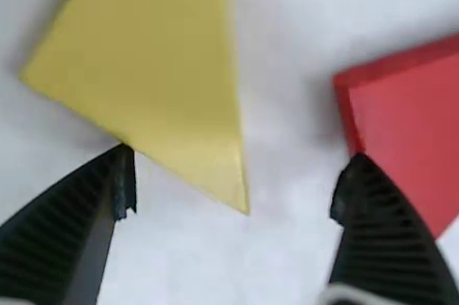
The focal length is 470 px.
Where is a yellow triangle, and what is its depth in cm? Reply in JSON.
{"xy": [151, 49], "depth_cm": 10.7}
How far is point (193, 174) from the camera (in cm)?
11.9
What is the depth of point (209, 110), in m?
0.113
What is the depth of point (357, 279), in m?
0.082
